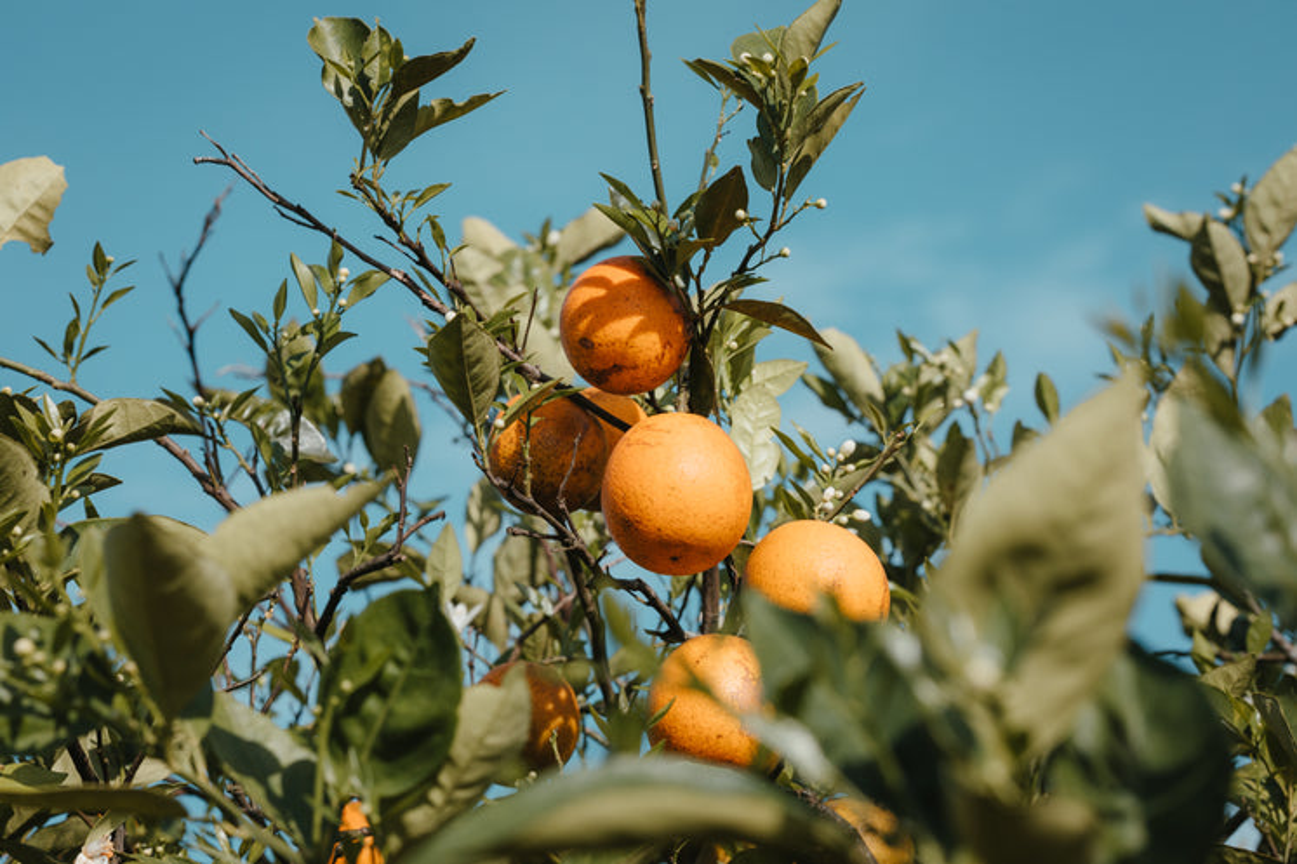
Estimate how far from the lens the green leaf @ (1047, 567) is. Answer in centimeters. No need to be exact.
Approx. 34 cm.
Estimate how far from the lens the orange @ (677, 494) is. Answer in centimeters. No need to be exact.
Approx. 62 cm.
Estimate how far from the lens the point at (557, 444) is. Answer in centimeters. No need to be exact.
Approx. 72 cm.
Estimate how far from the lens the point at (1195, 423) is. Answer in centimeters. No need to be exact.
Approx. 35 cm.
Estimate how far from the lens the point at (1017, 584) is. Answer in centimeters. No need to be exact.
Approx. 34 cm.
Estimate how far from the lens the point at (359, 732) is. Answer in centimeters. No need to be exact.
Approx. 44 cm.
